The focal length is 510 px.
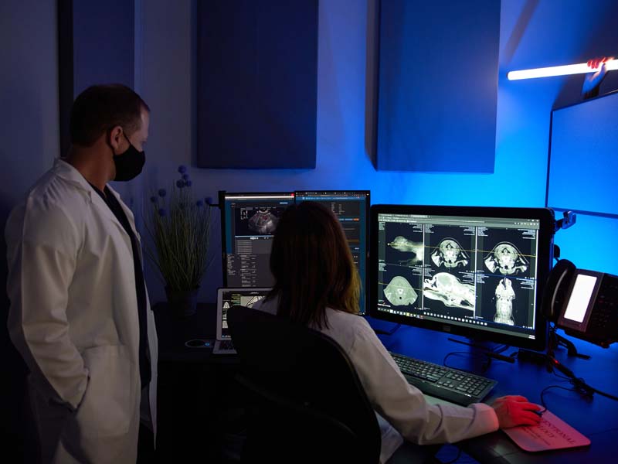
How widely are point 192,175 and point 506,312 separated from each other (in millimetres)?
1578

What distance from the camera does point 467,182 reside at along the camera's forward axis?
2583mm

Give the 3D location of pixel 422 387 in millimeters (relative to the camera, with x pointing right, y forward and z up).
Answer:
(341, 1520, -463)

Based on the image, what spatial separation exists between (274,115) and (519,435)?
1.76 metres

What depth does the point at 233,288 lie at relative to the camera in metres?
2.05

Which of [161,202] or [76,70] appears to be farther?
[161,202]

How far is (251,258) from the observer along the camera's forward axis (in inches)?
88.8

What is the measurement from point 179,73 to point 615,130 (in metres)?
1.96

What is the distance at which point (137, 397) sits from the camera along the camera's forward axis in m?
1.61

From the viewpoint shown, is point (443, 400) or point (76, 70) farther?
point (76, 70)

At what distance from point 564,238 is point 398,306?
1056 millimetres

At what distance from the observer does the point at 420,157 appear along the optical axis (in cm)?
254

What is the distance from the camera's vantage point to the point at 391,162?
2550 millimetres

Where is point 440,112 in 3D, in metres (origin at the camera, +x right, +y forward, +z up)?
(0.65, 2.51, 0.59)

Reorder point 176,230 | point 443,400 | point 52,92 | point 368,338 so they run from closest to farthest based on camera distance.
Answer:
point 368,338, point 443,400, point 52,92, point 176,230

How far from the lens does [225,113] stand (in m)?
2.46

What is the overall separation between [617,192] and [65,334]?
2.06 meters

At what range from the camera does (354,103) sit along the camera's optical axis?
2.57 m

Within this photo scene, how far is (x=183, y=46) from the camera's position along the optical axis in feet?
8.12

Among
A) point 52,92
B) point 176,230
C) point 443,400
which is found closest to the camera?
point 443,400

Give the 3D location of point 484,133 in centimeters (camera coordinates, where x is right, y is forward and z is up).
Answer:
(87, 251, 49)

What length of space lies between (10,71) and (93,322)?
0.81m

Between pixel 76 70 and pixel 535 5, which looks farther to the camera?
pixel 535 5
